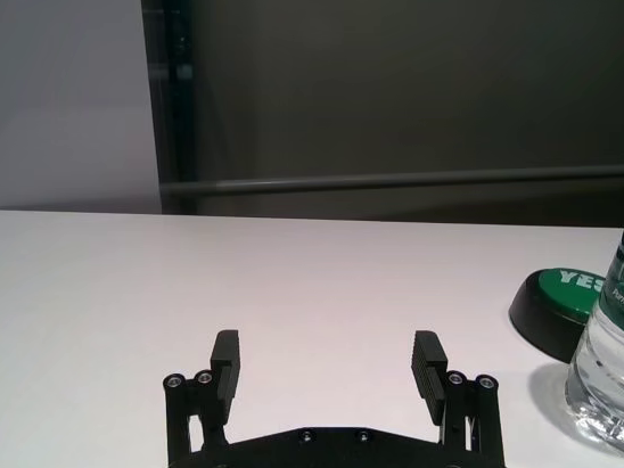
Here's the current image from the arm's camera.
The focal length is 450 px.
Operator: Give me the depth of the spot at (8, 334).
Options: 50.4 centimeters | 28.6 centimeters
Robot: 28.6 centimeters
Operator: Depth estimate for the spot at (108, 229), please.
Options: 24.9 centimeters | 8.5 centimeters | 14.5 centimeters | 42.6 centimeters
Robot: 42.6 centimeters
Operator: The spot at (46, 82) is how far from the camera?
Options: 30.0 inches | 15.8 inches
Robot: 15.8 inches
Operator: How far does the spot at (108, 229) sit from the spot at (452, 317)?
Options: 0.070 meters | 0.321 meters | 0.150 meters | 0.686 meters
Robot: 0.321 meters
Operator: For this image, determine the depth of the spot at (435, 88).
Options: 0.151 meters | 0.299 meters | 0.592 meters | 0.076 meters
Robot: 0.592 meters
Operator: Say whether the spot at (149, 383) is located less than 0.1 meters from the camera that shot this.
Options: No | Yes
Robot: No
